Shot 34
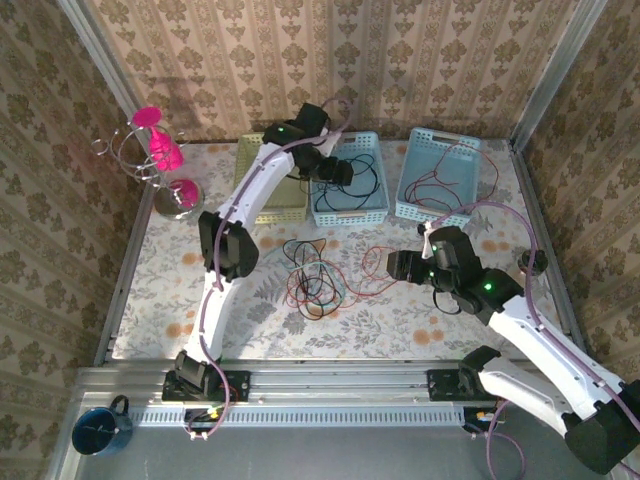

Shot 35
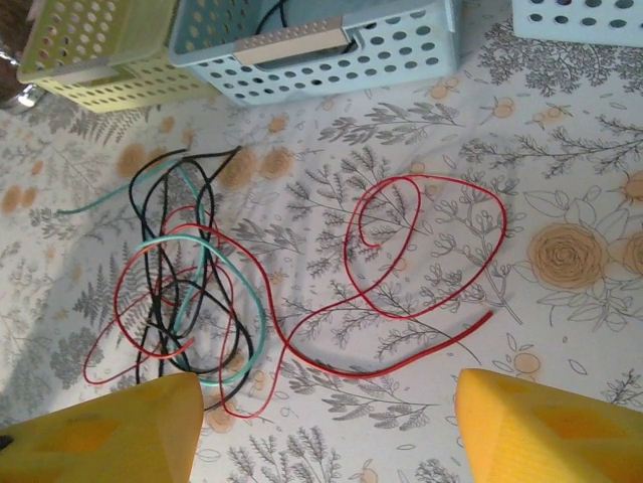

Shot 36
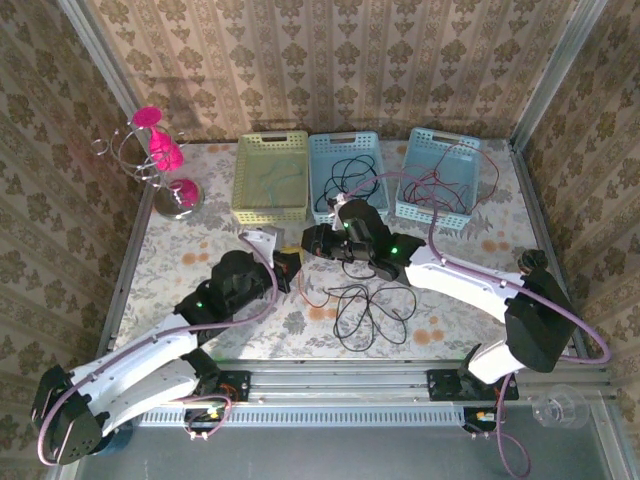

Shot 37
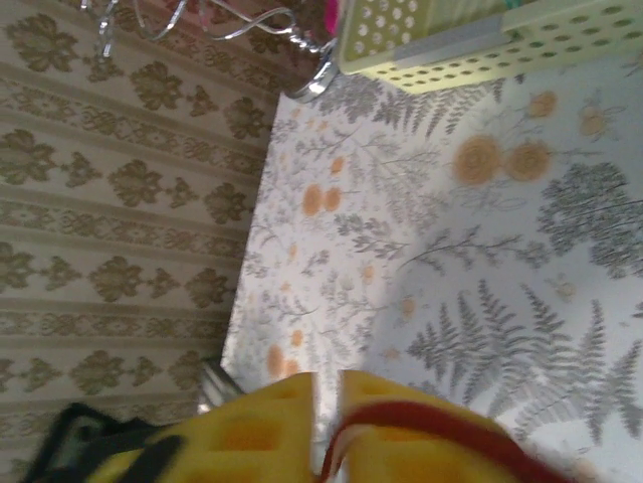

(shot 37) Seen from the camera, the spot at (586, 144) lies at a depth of 240 millimetres.
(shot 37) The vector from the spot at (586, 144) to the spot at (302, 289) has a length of 311 millimetres.
